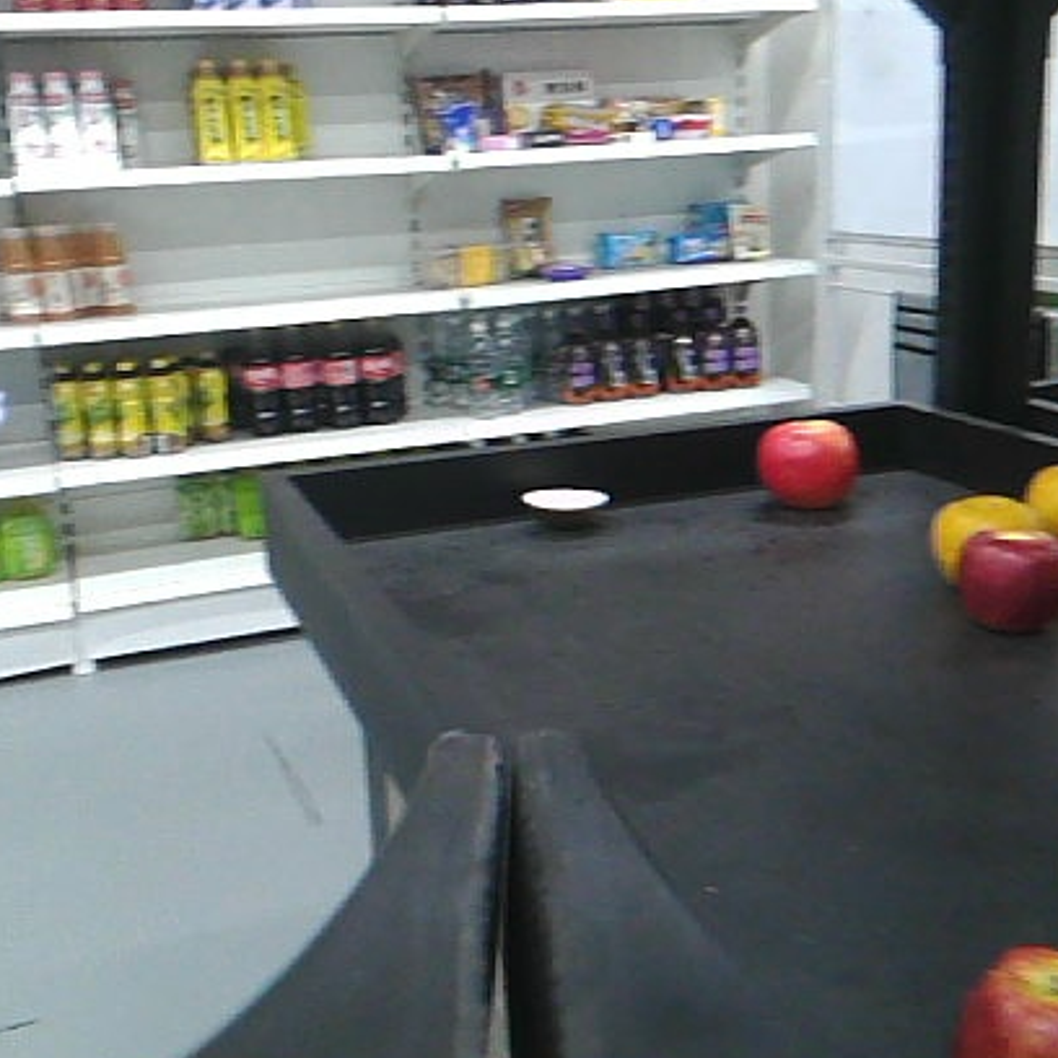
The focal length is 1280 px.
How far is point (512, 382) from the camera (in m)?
3.047
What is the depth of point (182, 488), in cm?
303.0
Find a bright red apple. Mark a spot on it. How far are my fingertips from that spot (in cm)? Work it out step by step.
Where the fingertips would meet: at (503, 830), depth ~ 12.0 cm
Bright red apple: at (1015, 574), depth ~ 92.8 cm
Forward = object depth - fingertip depth = 92.8 - 12.0 = 80.8 cm
Right of the fingertips ~ 36.9 cm
Down from the fingertips ~ 1.6 cm
Distance = sqrt(forward**2 + right**2 + down**2) = sqrt(80.8**2 + 36.9**2 + 1.6**2) = 88.8 cm
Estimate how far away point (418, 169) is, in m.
2.826
